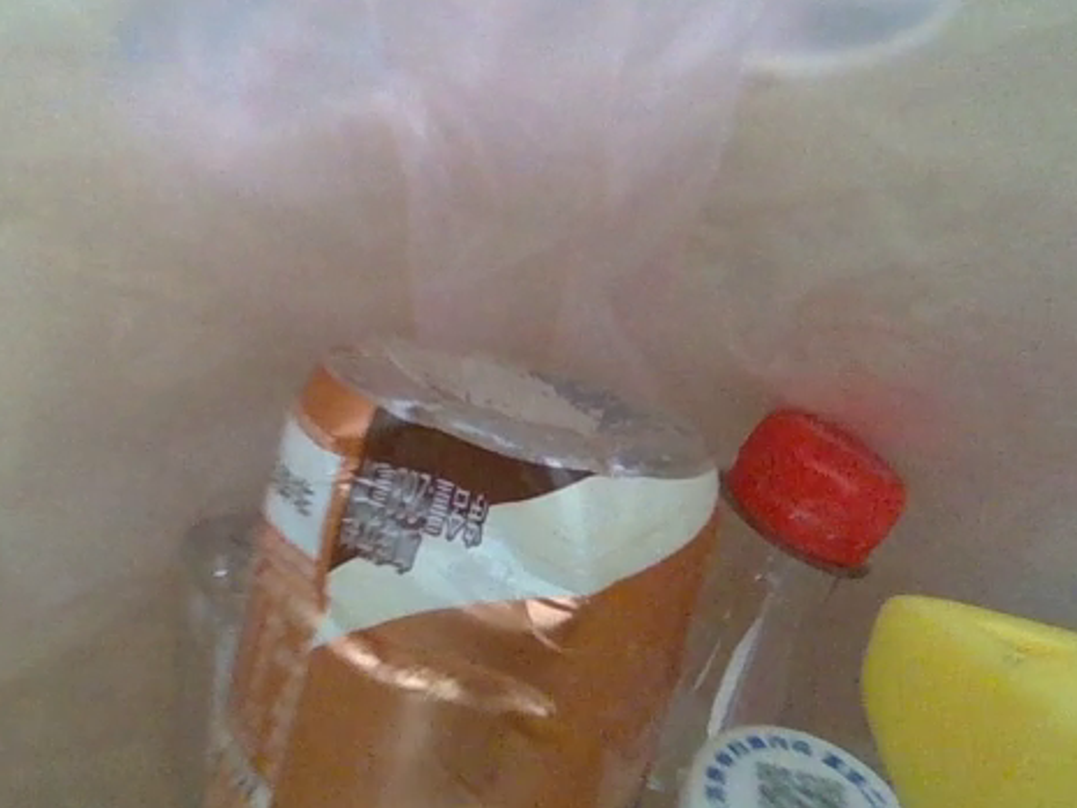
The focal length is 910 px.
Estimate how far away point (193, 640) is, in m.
0.16
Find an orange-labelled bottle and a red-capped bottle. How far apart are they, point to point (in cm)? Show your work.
Orange-labelled bottle: pixel (475, 651), depth ≈ 10.1 cm
Red-capped bottle: pixel (816, 494), depth ≈ 16.9 cm
Gap in the image plane ≈ 6.9 cm
Depth gap = 16.9 − 10.1 = 6.8 cm
Distance = √(gap in the image plane² + depth gap²) = √(6.9² + 6.8²) = 9.7 cm
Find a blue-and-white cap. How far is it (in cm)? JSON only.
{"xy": [800, 802], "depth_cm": 11.3}
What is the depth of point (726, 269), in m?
0.14
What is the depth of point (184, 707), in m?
0.16
